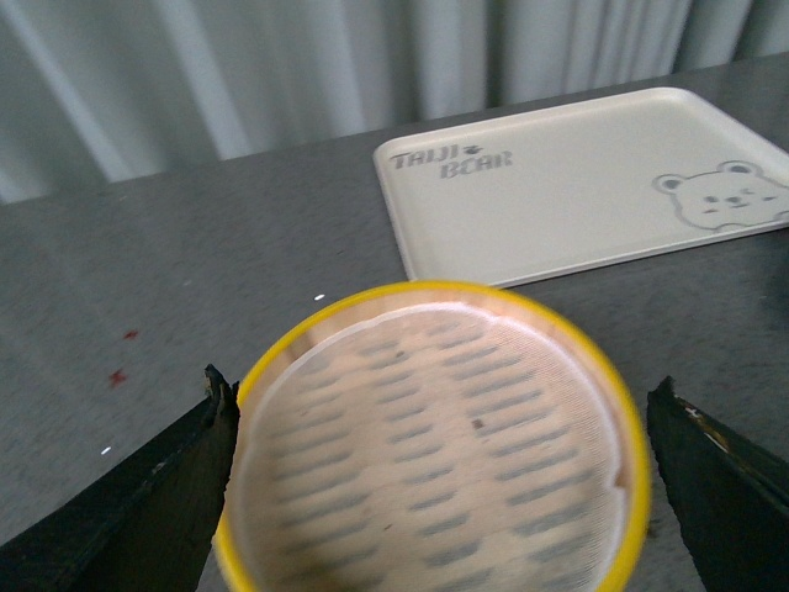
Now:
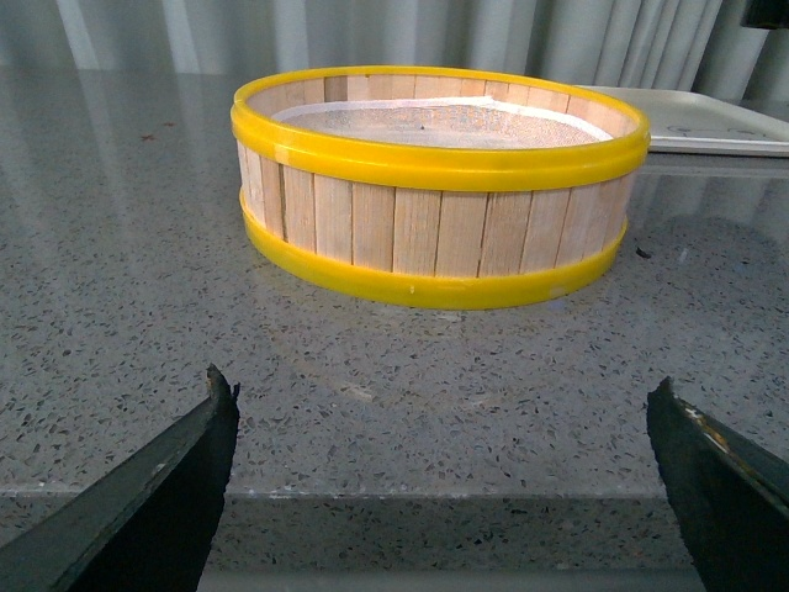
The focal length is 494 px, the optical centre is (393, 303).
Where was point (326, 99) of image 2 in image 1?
[292, 359]
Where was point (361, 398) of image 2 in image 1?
out of view
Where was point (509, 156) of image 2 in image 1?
out of view
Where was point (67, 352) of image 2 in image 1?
out of view
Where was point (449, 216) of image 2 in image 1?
out of view
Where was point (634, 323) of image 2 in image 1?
out of view
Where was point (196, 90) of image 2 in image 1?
[135, 214]
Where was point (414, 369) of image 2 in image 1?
out of view
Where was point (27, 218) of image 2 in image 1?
out of view
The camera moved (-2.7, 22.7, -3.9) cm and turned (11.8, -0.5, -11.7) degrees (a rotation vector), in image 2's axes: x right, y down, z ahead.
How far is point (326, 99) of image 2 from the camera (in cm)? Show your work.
In image 1: (292, 359)
Lens distortion: small
Without the rotation = (292, 359) rotated by (-11.8, 0.5, 11.7) degrees = (272, 442)
Disparity in y = 442 − 99 = 343 px
Pixels from centre = 442 − 303 = 139 px
Depth = (focal length × move down − pixels from centre × move ahead) / disparity = (494 × 22.7 − 139 × (-3.9)) / 343 = (11213.8 − (-542.1)) / 343 = 11755.9 / 343 = 34.3 cm
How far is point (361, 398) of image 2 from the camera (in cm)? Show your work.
In image 1: out of view, so can't triangulate
Estimated depth ≈ 16.4 cm
